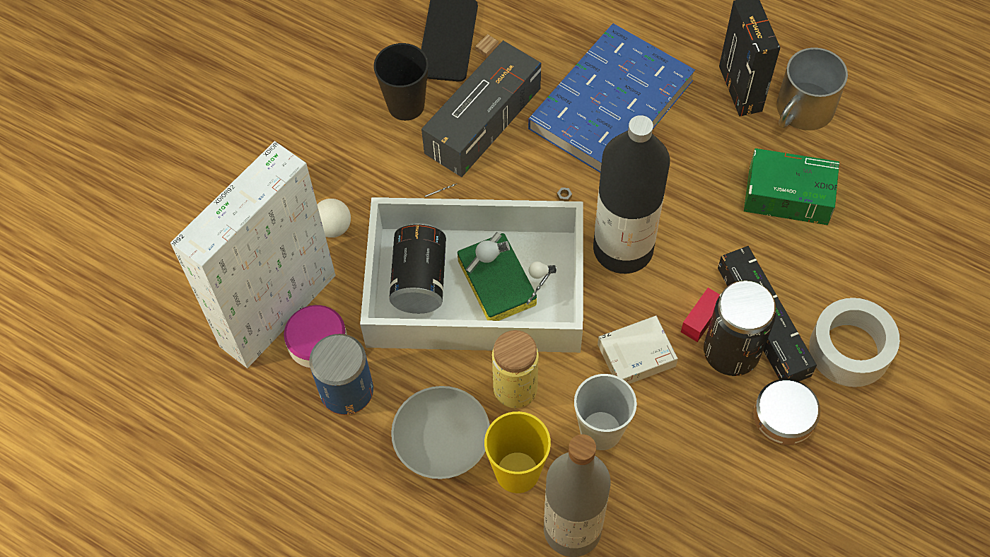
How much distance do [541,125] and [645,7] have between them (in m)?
0.301

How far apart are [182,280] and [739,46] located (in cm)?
88.0

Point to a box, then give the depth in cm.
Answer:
(792, 186), 190.7 cm

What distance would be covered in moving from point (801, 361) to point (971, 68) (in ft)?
2.002

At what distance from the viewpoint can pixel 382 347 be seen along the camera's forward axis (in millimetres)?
1853

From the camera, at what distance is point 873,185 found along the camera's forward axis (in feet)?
6.450

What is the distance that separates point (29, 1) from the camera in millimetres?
2153

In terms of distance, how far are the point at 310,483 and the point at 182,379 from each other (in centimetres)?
24.1

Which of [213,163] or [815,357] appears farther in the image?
[213,163]

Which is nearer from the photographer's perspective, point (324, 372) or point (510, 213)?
point (324, 372)

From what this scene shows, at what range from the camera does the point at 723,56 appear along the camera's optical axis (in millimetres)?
2035

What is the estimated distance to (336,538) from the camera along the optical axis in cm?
172.8

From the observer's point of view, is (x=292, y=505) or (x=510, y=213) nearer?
(x=292, y=505)

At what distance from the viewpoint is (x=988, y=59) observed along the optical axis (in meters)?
2.070

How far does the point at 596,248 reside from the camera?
1895mm

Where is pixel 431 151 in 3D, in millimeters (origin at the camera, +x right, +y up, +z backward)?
(-95, 190, -1981)

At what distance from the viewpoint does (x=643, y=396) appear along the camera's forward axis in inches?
71.44

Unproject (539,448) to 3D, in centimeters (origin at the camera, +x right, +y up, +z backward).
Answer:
(5.8, -22.2, -172.8)
